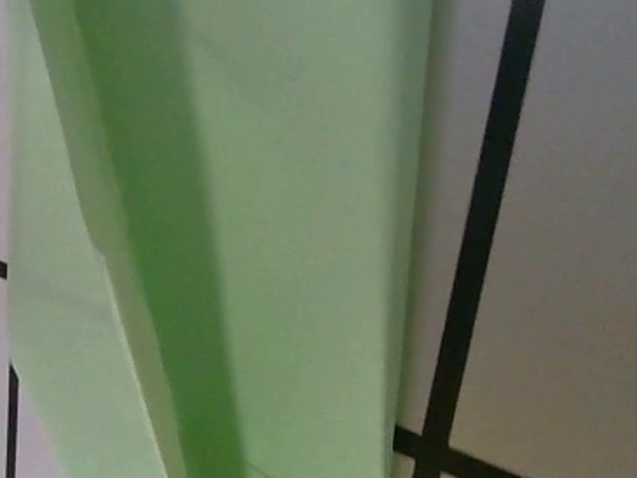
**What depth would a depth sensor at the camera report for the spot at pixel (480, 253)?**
around 9.0 centimeters

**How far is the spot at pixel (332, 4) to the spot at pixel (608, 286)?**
around 5.3 centimeters

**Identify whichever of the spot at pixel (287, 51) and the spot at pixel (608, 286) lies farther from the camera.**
the spot at pixel (287, 51)

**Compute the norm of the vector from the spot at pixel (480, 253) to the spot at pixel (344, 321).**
around 2.3 centimeters

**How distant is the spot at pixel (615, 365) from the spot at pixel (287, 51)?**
around 6.2 centimeters

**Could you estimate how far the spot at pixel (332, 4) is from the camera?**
around 10.0 centimeters

